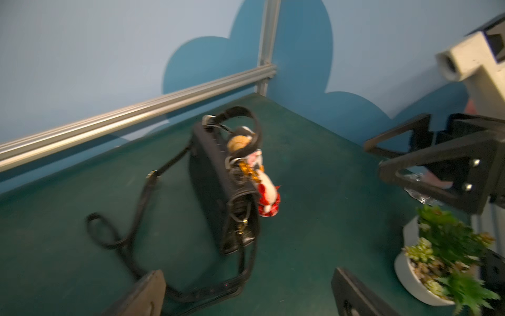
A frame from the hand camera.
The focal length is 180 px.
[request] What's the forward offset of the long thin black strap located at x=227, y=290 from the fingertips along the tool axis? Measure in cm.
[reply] 8.6 cm in the pointing direction.
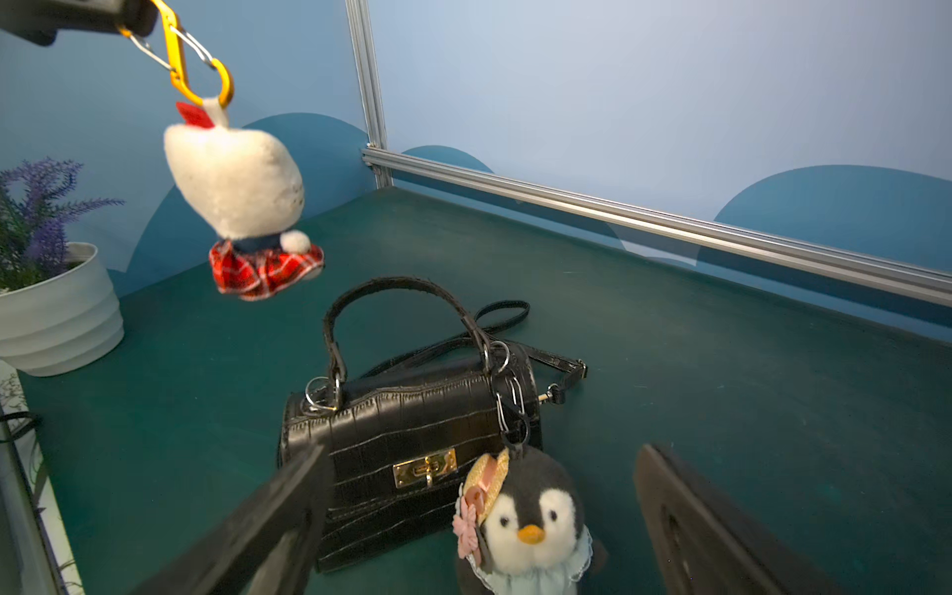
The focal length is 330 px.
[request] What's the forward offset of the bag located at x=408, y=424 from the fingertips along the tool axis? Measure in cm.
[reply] 10.2 cm in the pointing direction.
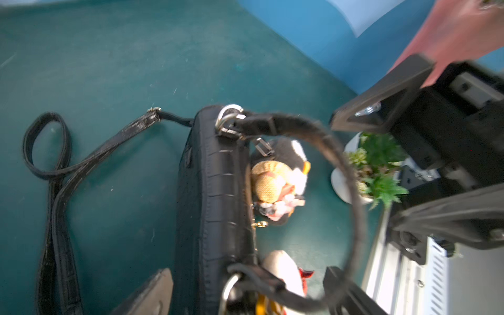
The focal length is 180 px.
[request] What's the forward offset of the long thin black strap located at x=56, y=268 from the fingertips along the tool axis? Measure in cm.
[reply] 4.5 cm in the pointing direction.
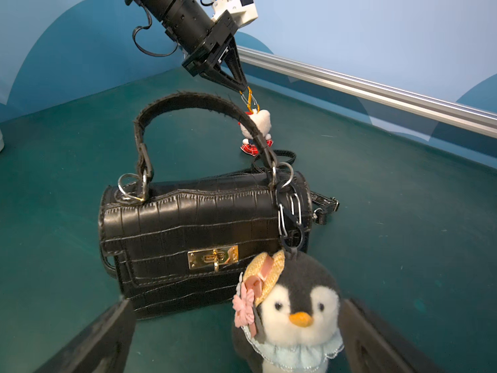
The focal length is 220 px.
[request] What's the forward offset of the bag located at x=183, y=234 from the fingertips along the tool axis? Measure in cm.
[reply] 8.9 cm in the pointing direction.
